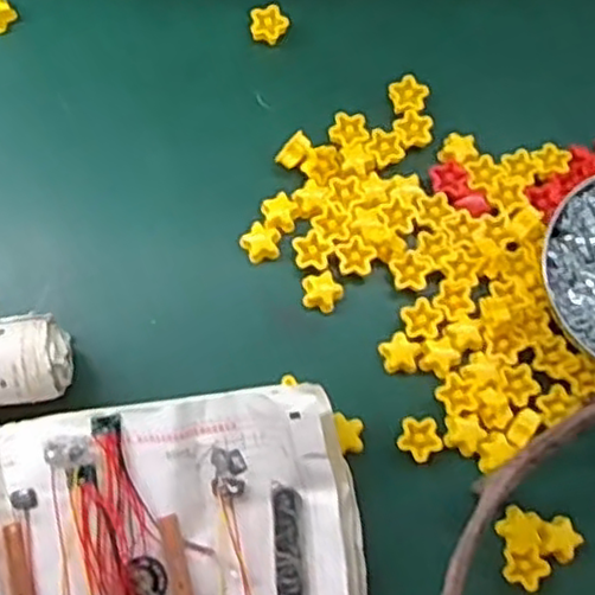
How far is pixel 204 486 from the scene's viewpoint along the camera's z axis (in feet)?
1.523

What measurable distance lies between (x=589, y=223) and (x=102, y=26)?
0.358 meters

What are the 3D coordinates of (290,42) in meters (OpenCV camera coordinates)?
(-0.005, -0.182, 0.571)

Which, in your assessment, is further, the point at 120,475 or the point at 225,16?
the point at 225,16

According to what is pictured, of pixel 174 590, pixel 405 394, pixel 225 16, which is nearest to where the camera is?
pixel 174 590

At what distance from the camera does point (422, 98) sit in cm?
55.7

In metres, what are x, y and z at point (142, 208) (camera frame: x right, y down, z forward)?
(-0.106, -0.061, 0.544)

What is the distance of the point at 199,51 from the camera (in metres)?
0.568

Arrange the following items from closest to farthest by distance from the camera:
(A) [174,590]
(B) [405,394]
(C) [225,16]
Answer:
(A) [174,590] < (B) [405,394] < (C) [225,16]

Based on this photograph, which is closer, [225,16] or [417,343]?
[417,343]

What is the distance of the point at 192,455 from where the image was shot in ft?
1.517

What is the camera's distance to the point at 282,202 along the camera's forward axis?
531 millimetres

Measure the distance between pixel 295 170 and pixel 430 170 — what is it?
0.092 meters

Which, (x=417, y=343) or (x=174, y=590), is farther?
(x=417, y=343)

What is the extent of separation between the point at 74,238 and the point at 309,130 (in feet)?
0.583

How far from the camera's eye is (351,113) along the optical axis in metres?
0.555

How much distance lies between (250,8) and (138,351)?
0.846ft

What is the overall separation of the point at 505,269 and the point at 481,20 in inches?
7.33

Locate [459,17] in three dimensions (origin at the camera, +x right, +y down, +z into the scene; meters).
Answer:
(0.116, -0.201, 0.579)

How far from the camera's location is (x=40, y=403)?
18.64 inches

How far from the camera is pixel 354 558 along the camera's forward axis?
0.458m

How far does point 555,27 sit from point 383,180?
0.547 feet

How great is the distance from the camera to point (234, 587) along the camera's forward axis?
1.500ft
